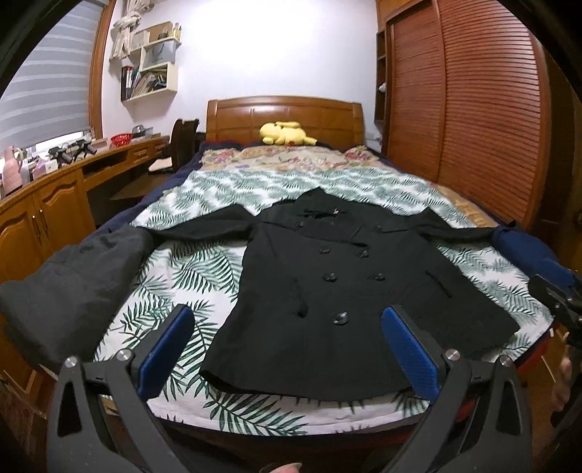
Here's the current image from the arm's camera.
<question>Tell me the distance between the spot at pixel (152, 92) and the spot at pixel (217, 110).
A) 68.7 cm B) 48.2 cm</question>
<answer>A)</answer>
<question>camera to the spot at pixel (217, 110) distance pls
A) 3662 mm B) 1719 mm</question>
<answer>B)</answer>
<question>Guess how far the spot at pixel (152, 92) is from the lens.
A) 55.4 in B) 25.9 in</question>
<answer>A)</answer>
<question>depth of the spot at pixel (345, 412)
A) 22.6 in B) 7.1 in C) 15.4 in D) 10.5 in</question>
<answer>B)</answer>
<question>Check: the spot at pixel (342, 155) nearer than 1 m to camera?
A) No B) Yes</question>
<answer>A)</answer>
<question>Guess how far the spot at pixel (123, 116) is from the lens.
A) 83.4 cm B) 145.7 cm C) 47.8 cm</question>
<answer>B)</answer>
